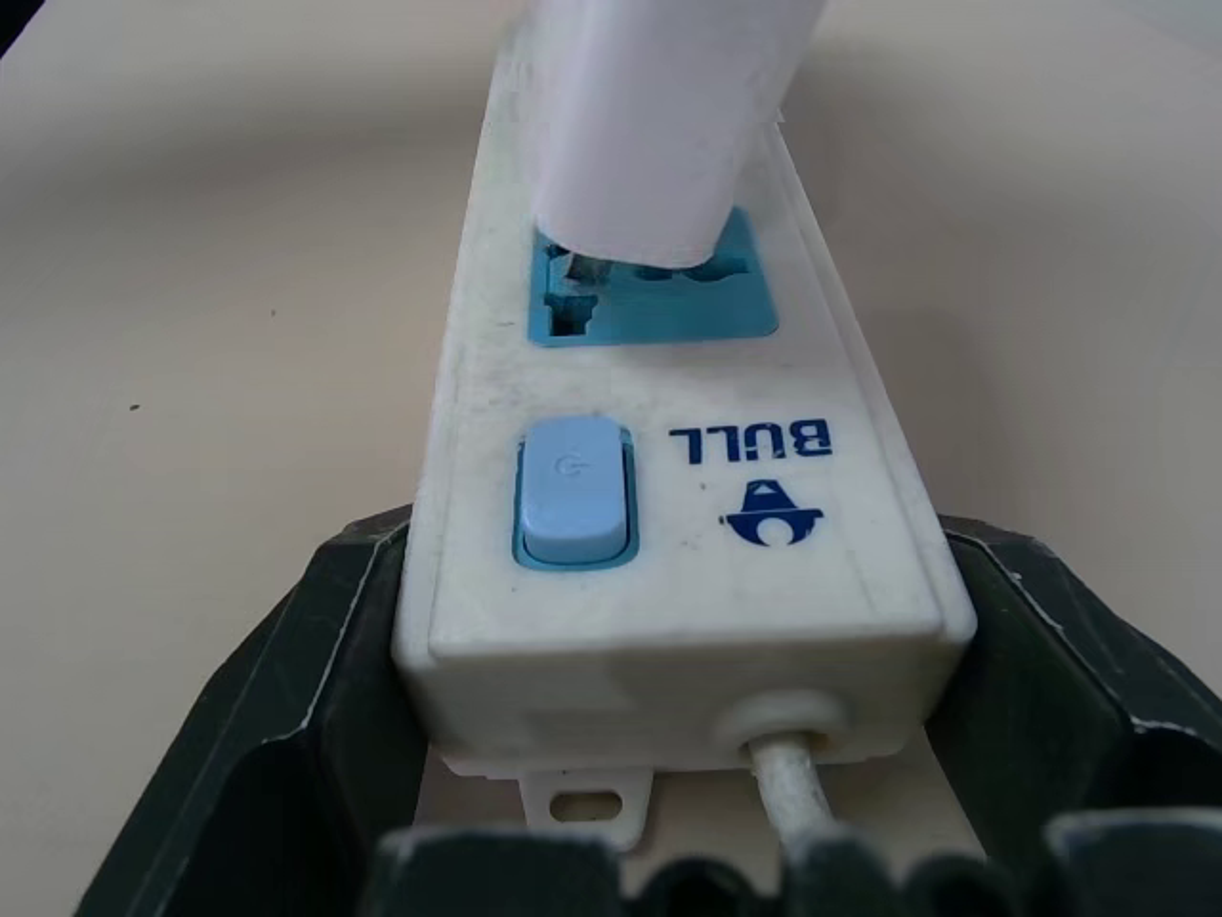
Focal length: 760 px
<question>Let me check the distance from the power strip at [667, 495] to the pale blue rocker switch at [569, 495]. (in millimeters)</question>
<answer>It comes to 10 millimeters.</answer>
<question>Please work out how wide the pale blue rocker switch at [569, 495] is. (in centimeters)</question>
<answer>It measures about 1.2 centimeters.</answer>
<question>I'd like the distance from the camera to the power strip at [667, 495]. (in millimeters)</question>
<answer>78 millimeters or so.</answer>
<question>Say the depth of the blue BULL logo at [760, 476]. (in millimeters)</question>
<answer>Roughly 79 millimeters.</answer>
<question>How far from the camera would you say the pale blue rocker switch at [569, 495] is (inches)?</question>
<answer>It's about 3.0 inches away.</answer>
